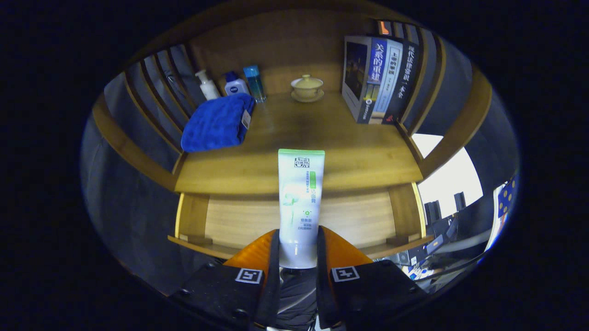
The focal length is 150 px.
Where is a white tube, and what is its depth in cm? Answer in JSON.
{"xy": [300, 197], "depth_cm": 12.0}
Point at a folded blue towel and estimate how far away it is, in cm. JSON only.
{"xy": [216, 123], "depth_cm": 30.9}
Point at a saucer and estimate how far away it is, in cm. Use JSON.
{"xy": [307, 100], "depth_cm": 38.7}
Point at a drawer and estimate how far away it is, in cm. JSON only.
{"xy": [239, 220], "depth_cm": 36.5}
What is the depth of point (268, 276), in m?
0.063
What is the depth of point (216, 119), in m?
0.316
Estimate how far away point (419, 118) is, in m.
0.222
